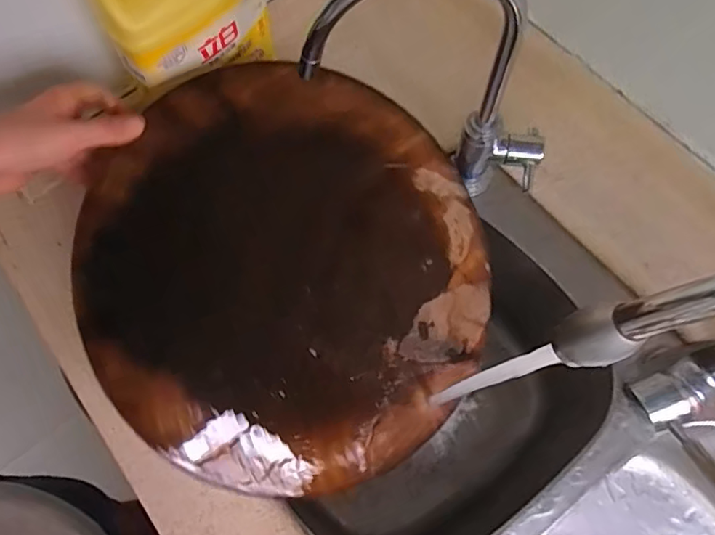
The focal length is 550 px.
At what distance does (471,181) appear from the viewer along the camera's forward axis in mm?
587

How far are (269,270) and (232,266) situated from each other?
1.29 inches

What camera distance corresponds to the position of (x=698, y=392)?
0.47m

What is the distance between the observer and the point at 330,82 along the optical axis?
1.643ft

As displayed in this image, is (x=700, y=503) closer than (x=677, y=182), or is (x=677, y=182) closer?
(x=677, y=182)

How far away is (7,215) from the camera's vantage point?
0.54m

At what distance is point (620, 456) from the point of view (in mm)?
515

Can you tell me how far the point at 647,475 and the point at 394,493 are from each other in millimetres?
283

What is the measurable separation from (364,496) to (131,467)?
0.910 ft

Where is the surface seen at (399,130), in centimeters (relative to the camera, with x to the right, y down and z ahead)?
(3.6, -12.8, 52.8)

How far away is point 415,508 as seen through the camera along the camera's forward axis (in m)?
0.62

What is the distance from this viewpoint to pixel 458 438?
26.05 inches

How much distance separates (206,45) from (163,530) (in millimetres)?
424

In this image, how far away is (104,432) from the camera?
1.588ft

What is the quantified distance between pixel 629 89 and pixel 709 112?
7.2cm

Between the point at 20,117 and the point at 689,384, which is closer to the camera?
the point at 20,117

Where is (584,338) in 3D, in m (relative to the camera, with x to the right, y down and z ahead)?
(0.107, 0.034, 0.278)

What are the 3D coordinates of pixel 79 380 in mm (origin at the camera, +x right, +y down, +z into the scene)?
(-273, 110, 506)

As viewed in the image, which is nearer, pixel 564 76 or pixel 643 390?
pixel 643 390

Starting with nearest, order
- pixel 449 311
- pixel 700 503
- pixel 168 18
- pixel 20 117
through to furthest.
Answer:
pixel 20 117 → pixel 168 18 → pixel 449 311 → pixel 700 503

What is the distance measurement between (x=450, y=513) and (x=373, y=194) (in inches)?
14.32

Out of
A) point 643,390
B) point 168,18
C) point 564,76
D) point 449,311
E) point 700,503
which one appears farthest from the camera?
point 700,503

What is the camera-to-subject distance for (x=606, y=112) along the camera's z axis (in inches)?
22.77
